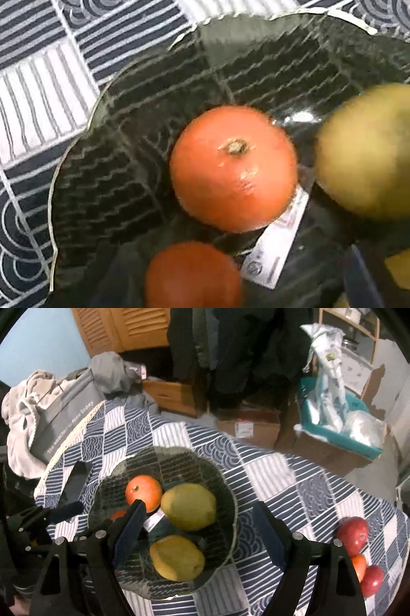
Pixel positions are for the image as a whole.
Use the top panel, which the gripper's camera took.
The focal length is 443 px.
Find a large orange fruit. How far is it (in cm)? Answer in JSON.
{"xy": [235, 167], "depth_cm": 19.9}
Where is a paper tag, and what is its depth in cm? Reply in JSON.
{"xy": [274, 245], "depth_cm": 23.4}
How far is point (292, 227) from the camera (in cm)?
24.0
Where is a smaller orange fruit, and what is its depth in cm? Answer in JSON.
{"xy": [193, 290], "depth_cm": 17.9}
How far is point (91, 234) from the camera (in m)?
0.223
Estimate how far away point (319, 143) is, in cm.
22.1
